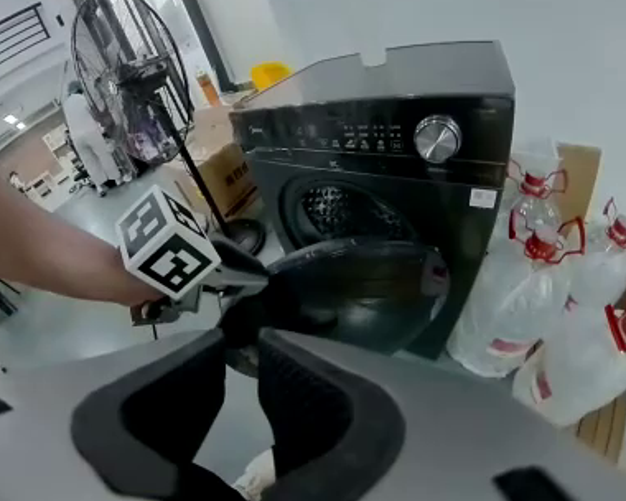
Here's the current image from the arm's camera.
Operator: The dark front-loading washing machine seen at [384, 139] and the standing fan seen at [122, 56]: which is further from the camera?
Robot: The standing fan, by depth.
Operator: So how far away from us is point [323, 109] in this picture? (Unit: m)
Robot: 0.393 metres or so.
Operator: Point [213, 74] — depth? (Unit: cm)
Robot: The depth is 165.3 centimetres.
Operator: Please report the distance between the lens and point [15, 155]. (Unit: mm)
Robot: The depth is 2494 millimetres.
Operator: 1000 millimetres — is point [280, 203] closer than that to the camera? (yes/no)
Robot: Yes
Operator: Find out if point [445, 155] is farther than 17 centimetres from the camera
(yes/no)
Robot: Yes
